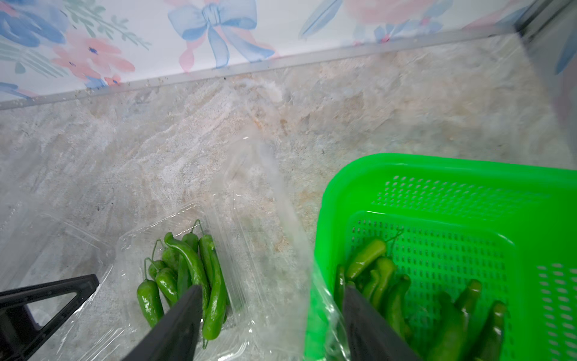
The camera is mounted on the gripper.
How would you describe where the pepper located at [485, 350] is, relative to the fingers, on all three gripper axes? Right 20.9 centimeters; down 14.5 centimeters; forward 5.0 centimeters
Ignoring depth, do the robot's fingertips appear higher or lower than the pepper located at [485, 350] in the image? Higher
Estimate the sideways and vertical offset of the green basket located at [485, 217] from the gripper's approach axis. Right 24.0 centimeters; down 5.2 centimeters
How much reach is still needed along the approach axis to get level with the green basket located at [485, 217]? 13.1 centimeters
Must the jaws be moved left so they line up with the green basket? No
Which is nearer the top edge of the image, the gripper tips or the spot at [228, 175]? The spot at [228, 175]
